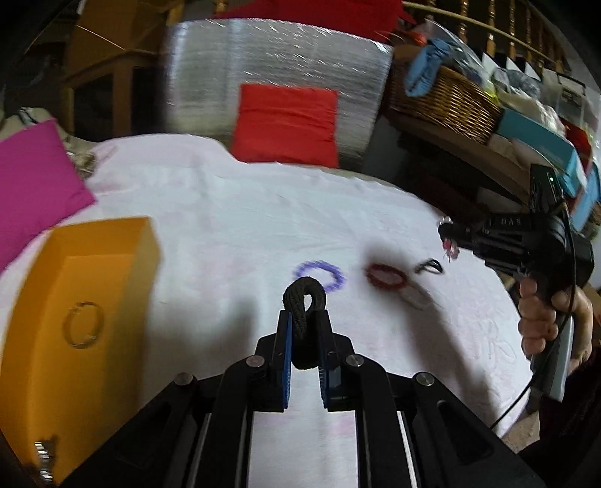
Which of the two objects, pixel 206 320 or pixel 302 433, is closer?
pixel 302 433

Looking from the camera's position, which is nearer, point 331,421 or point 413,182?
point 331,421

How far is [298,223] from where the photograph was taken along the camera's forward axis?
39.5 centimetres

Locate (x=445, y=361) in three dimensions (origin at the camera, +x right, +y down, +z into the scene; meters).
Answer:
(0.183, 0.131, 0.226)

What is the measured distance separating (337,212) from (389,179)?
849mm

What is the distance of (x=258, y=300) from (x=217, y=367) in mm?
93

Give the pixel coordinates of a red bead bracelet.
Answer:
[385, 276]

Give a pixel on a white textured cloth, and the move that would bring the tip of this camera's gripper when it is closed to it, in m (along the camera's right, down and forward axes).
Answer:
(233, 225), offset (-0.108, -0.086, 0.232)

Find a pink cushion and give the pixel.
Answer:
(34, 188)

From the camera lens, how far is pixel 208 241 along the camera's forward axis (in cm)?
32.4

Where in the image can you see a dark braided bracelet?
[303, 300]

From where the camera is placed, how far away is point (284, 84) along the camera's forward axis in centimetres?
78.0

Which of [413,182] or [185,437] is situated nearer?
[185,437]

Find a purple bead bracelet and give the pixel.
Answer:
[321,276]

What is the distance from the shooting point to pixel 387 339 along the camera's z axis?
0.24 metres

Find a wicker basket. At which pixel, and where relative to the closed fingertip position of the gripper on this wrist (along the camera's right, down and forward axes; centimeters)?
(447, 101), offset (46.8, -52.8, 36.0)

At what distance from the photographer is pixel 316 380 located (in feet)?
0.65

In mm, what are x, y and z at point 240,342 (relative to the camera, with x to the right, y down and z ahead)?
(-60, 86, 217)

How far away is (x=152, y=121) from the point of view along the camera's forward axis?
0.78 metres

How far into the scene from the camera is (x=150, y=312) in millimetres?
215

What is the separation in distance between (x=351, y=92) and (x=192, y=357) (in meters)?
1.08

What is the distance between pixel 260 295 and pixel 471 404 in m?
0.30

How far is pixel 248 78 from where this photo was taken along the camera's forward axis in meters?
0.74
